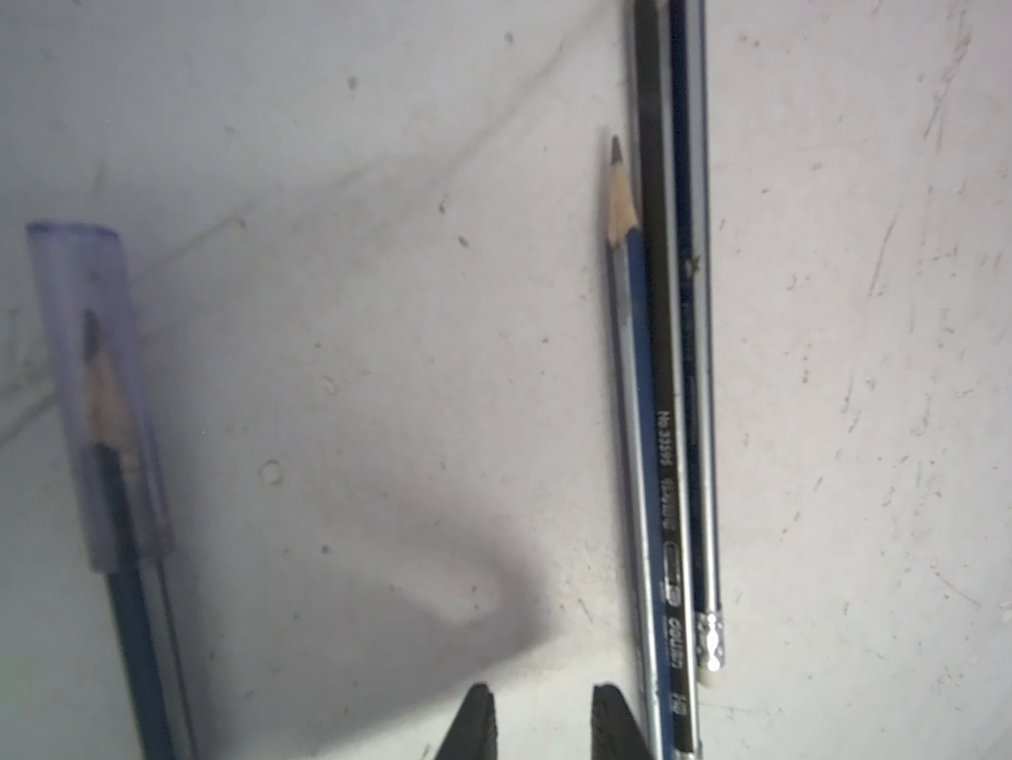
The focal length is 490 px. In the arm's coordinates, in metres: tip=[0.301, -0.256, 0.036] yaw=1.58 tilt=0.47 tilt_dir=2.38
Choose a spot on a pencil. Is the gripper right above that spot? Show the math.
Pencil: at (624, 236)
Spot straight below the gripper: (528, 665)
Error right in the image ~ 0.018 m
Error up in the image ~ 0.085 m
Image right, in the arm's axes = (cos(yaw), sin(yaw)) = (cos(1.58), sin(1.58)) = (-0.009, 1.000)
Image up, in the arm's axes = (-sin(yaw), cos(yaw)) = (-1.000, -0.009)
Move = error right * image right + error up * image up = 0.018 * (-0.009, 1.000) + 0.085 * (-1.000, -0.009) = (-0.085, 0.017) m
New position = tip + move = (0.301, -0.256) + (-0.085, 0.017) = (0.216, -0.239) m
Length of the move = sqrt((-0.085)**2 + 0.017**2) = 0.087 m
Lined up (within 0.02 m)? 0.087 >= 0.02, so no
